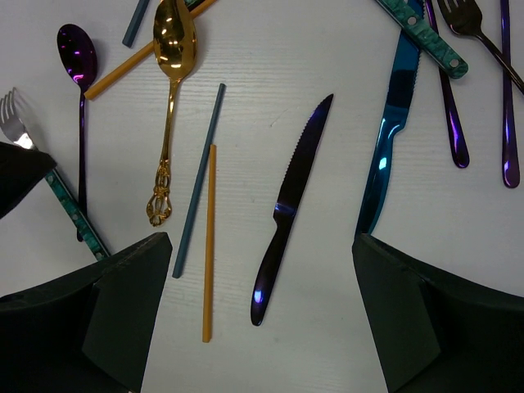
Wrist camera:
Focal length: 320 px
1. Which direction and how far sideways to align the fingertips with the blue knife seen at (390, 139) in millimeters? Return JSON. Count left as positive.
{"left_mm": -105}
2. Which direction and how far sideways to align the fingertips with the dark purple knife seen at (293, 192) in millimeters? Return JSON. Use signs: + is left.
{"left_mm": -29}
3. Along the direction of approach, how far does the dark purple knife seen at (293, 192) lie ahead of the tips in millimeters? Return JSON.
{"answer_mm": 104}
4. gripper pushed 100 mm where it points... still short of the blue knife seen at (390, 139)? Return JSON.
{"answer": true}
